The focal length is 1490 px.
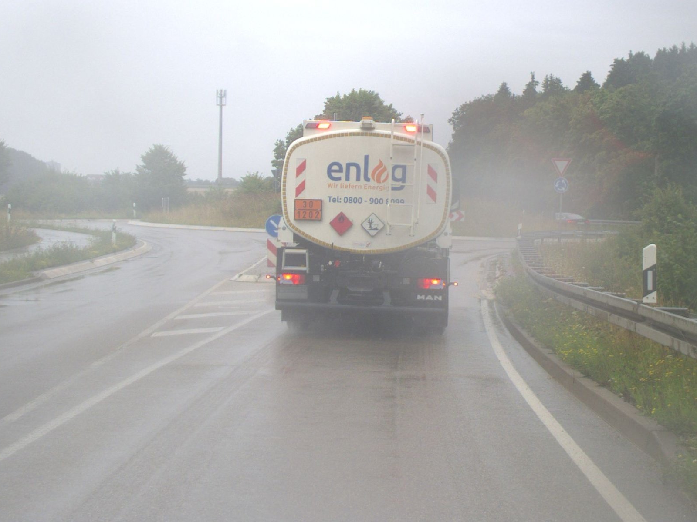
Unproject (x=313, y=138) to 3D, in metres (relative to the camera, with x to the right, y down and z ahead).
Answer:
(-0.49, -1.69, 20.76)

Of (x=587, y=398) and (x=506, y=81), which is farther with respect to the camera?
(x=506, y=81)

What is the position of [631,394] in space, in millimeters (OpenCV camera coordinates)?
(2450, 1149, 12959)

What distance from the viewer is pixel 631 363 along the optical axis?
46.0 ft

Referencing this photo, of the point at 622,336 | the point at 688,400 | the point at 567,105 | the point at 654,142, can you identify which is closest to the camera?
the point at 688,400

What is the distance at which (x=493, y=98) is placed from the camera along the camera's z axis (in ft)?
66.8

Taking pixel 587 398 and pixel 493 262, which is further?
pixel 493 262

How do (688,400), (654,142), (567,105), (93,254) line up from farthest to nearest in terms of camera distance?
(93,254)
(567,105)
(654,142)
(688,400)

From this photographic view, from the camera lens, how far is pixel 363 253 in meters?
20.6

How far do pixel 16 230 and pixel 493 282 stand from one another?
35.2 m

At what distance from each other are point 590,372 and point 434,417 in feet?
20.7

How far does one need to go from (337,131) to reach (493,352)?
369 cm

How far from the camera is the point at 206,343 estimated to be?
20.5m

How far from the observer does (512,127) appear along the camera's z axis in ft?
67.2

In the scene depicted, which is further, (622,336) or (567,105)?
(567,105)

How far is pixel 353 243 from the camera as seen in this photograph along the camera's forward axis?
67.5ft

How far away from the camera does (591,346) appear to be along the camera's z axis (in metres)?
15.6

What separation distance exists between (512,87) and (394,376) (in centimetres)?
425

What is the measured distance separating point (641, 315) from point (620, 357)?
0.45m

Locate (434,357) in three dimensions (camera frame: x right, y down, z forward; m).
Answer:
(1.18, 1.32, 20.48)

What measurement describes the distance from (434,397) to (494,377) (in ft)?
2.85

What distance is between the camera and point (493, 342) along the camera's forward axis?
811 inches

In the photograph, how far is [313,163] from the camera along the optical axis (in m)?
20.7
